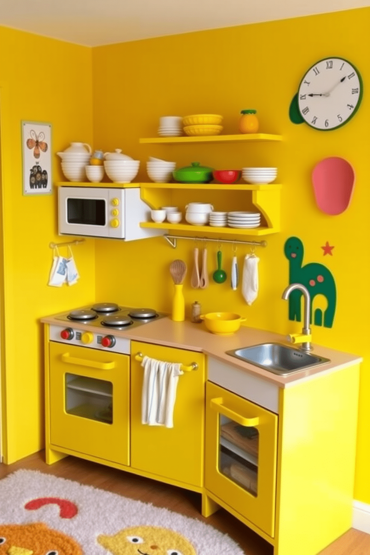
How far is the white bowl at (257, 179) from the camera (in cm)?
300.2
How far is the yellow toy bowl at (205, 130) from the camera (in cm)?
314.5
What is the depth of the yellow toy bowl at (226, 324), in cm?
317.2
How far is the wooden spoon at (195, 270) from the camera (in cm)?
344.5
